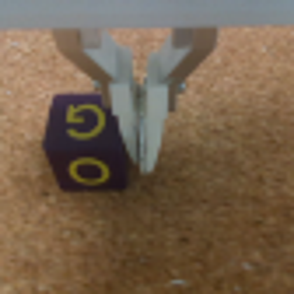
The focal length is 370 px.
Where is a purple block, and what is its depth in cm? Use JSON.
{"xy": [85, 148], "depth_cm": 15.6}
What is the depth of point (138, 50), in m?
0.251
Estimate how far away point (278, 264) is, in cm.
16.4
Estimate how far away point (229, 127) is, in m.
0.210
